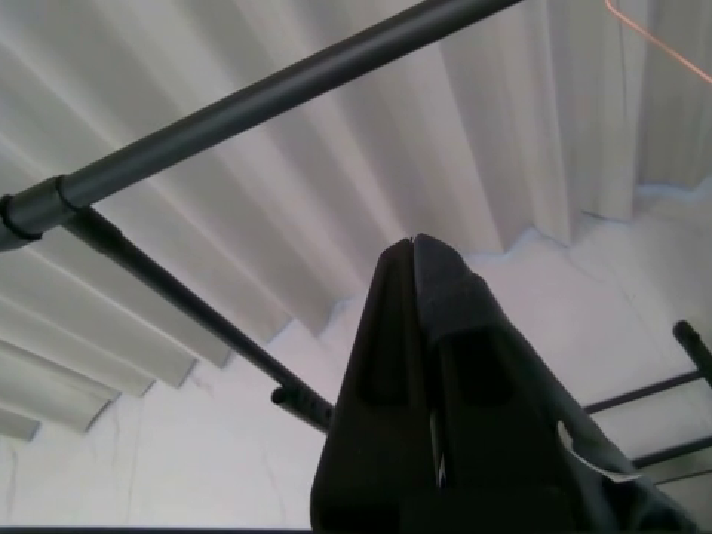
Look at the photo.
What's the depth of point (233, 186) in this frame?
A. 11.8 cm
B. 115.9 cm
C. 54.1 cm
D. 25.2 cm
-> B. 115.9 cm
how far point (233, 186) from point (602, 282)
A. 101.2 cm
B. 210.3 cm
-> A. 101.2 cm
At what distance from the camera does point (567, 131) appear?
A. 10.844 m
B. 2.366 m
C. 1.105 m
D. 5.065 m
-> C. 1.105 m
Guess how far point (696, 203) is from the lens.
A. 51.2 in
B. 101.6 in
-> A. 51.2 in
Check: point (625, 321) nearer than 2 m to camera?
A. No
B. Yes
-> B. Yes
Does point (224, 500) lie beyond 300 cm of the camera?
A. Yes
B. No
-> B. No
